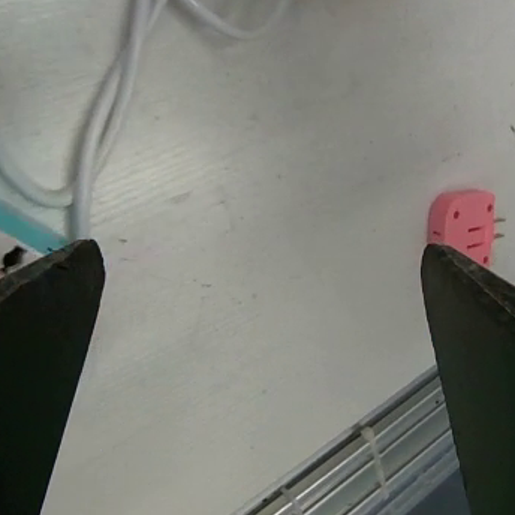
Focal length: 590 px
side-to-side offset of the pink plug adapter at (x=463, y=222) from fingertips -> 13.4 centimeters right.
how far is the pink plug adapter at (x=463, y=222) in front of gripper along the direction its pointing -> 16.7 centimeters.
